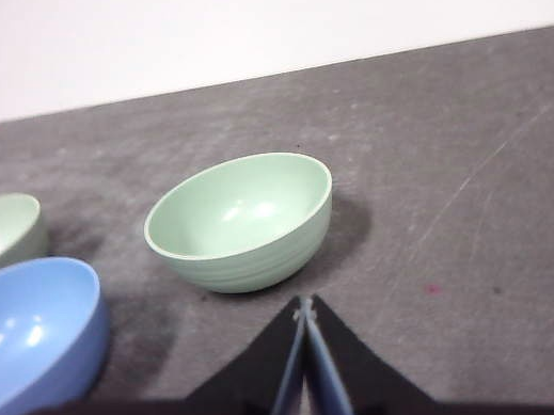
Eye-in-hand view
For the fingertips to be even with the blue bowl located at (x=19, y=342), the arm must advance 16.5 cm.
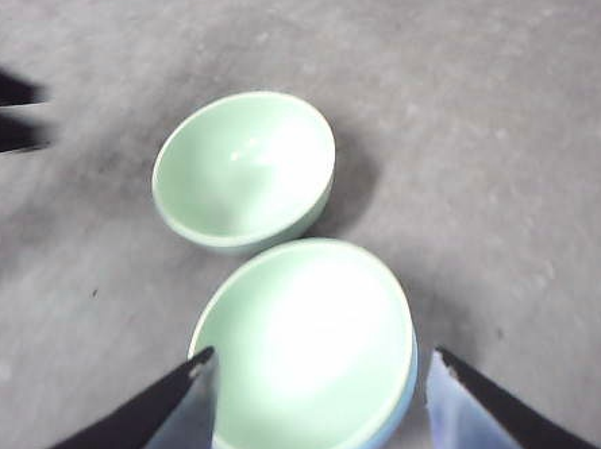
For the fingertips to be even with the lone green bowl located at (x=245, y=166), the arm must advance 37.2 cm.
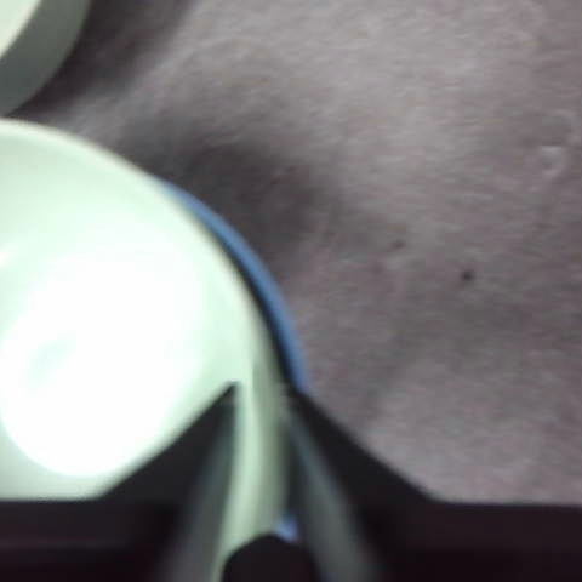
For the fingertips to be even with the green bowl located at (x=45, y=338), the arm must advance 4.2 cm.
